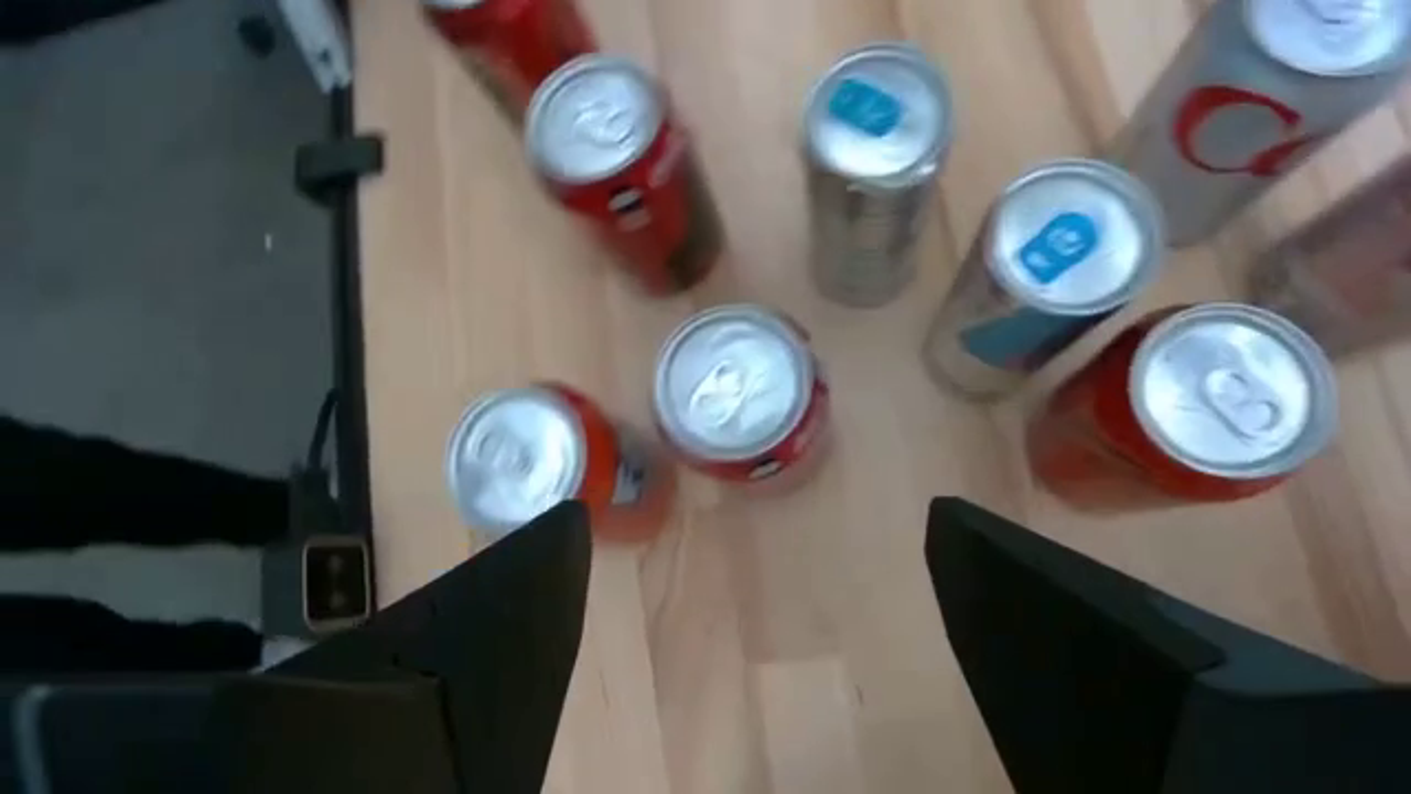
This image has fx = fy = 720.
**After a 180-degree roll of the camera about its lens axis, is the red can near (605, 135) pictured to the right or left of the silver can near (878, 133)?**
right

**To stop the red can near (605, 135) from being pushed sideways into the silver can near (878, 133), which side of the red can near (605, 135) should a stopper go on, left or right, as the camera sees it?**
right

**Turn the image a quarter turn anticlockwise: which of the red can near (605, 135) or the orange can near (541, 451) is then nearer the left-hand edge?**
the red can

